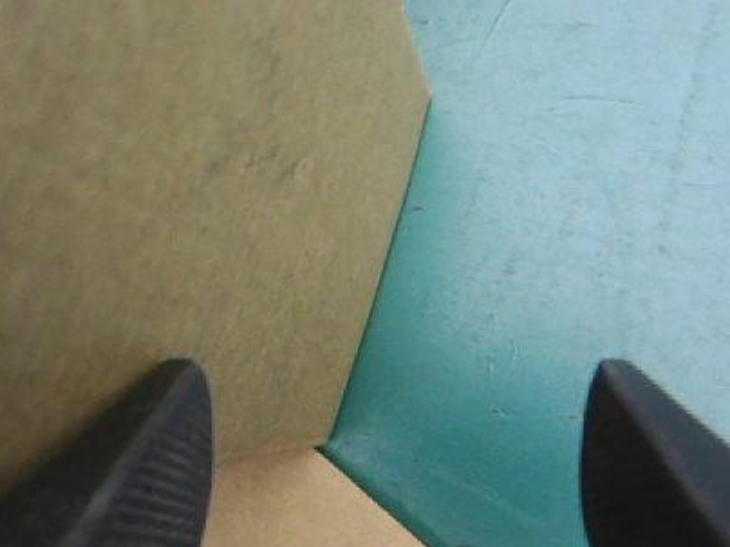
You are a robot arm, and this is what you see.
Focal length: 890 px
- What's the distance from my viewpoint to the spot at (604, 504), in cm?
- Its depth is about 11.3 centimeters.
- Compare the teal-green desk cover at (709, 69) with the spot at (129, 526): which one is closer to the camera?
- The spot at (129, 526), by the look of it.
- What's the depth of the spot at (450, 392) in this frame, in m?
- About 0.243 meters from the camera.
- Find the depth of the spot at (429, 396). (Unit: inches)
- The depth is 9.6 inches.
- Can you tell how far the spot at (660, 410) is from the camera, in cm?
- 10.4 centimeters.
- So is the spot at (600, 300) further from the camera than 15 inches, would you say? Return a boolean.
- False
